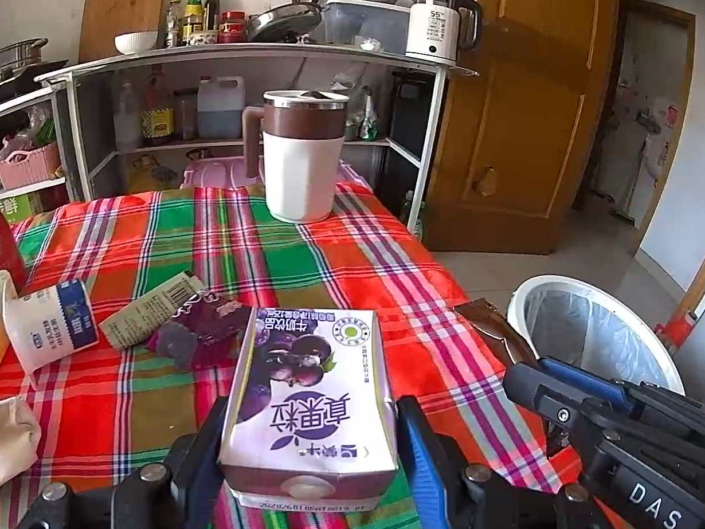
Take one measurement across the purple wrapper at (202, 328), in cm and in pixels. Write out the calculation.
Real size ≈ 5.0 cm
Edge pixels: (181, 369), (221, 293)
Size in pixels = √((221 − 181)² + (369 − 293)²) = 86 px
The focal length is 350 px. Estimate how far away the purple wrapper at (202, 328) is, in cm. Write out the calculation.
Distance from the camera = focal length × real size / size in pixels = 350 × 5.0 / 86 = 20.3 cm
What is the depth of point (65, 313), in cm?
18.2
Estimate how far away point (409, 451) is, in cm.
9.5
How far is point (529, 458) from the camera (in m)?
0.177
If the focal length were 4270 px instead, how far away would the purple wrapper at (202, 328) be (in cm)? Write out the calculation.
Distance from the camera = focal length × real size / size in pixels = 4270 × 5.0 / 86 = 248.3 cm
